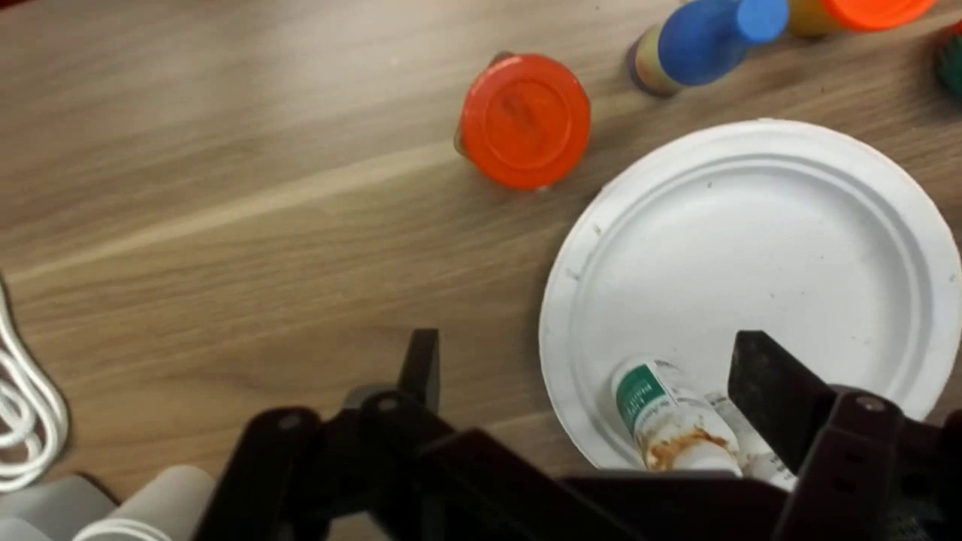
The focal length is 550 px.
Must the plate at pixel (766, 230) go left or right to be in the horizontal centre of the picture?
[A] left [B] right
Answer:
[A]
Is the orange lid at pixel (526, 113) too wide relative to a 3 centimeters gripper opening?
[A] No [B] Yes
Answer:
[B]
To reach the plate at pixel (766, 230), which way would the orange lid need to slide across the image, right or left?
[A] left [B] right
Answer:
[B]
